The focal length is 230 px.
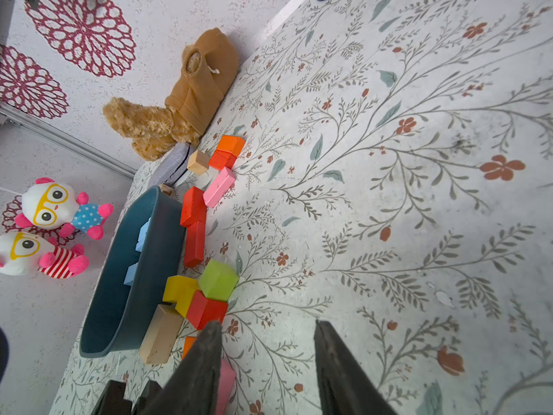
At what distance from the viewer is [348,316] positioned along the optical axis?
181 mm

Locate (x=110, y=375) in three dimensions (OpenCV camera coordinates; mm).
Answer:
(-284, 267, 389)

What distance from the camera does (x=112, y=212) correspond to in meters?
0.790

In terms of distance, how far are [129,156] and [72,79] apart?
0.274 m

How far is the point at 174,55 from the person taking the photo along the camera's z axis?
0.557m

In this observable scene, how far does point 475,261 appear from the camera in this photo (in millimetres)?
147

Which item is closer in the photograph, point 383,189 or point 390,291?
point 390,291

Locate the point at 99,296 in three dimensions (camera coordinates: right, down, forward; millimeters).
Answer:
(-299, 139, 381)

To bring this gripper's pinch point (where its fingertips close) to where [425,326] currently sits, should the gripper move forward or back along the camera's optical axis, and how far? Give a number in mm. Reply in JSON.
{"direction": "forward", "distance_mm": 54}

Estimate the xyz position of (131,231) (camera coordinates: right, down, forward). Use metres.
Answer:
(-0.290, 0.044, 0.451)

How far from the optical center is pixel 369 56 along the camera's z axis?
10.73 inches

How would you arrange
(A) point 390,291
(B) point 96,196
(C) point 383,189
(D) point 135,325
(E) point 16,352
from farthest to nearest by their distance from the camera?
(B) point 96,196, (E) point 16,352, (D) point 135,325, (C) point 383,189, (A) point 390,291

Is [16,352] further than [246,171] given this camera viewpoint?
Yes

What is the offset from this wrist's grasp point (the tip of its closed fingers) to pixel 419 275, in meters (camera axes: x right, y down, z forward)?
(0.100, -0.006, 0.066)

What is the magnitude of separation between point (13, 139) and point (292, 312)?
938 millimetres

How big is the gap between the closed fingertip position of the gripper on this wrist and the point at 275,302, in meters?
0.138

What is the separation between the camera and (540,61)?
163mm

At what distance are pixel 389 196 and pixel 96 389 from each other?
55.6 cm

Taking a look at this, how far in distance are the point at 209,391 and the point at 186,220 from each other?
306mm

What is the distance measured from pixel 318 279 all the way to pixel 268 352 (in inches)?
3.07

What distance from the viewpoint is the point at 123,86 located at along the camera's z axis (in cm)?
61.4

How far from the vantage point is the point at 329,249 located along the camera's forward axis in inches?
8.39

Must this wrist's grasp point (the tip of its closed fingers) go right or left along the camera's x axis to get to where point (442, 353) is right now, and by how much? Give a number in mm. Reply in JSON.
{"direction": "right", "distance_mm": 100}

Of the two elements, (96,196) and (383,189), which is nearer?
(383,189)

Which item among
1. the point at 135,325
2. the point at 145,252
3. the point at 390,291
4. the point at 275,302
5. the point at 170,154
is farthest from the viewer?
the point at 170,154

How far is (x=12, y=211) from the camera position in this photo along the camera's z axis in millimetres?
599

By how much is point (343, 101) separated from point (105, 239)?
0.824m
